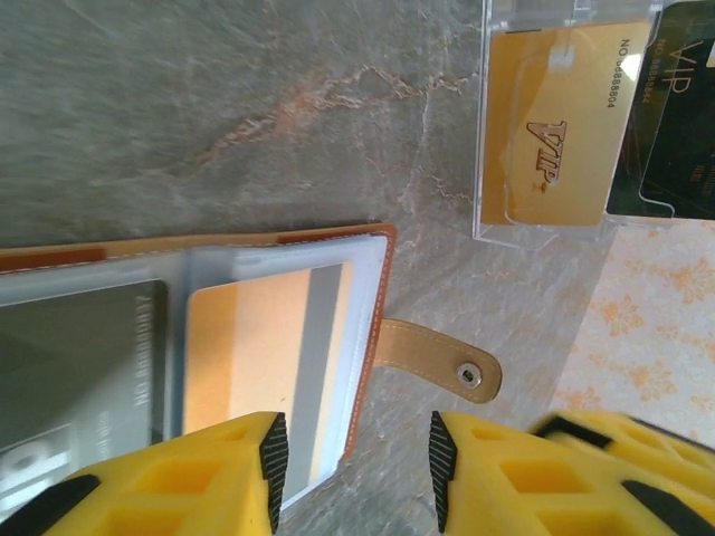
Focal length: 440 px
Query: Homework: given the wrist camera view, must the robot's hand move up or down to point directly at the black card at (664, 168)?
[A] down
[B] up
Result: B
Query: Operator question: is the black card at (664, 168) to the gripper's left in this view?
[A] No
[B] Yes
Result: A
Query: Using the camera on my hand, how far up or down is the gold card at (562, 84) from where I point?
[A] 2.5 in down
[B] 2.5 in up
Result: B
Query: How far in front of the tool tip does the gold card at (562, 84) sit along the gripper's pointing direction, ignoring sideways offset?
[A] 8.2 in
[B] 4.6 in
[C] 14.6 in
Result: B
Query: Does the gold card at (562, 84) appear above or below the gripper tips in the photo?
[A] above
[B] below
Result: A
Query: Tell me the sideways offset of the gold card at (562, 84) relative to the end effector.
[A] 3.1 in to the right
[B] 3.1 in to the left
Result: A
